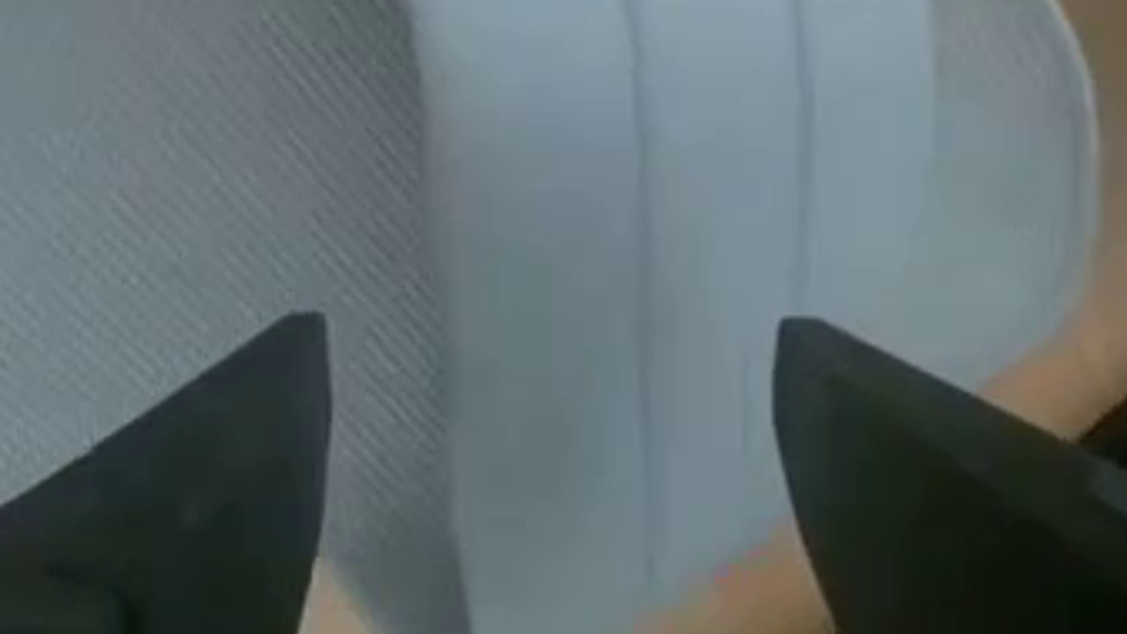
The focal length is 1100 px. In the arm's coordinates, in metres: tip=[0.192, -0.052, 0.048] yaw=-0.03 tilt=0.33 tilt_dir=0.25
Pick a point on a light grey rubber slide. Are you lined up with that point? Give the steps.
Light grey rubber slide: pixel (575, 95)
Going straight down, the gripper lands at: (532, 336)
Error right in the picture ≈ 0.003 m
Error up in the picture ≈ 0.026 m
Picture right, in the arm's axes = (cos(yaw), sin(yaw)) = (cos(-0.03), sin(-0.03)) = (1.000, -0.030)
Picture up, in the arm's axes = (-sin(yaw), cos(yaw)) = (0.030, 1.000)
Move = error right × picture right + error up × picture up = 0.003 × (1.000, -0.030) + 0.026 × (0.030, 1.000) = (0.004, 0.026) m
New position = tip + move = (0.192, -0.052) + (0.004, 0.026) = (0.196, -0.026) m
Distance to move = √(0.004² + 0.026²) = 0.026 m
Lined up (within 0.02 m)? 0.026 ≥ 0.02, so no
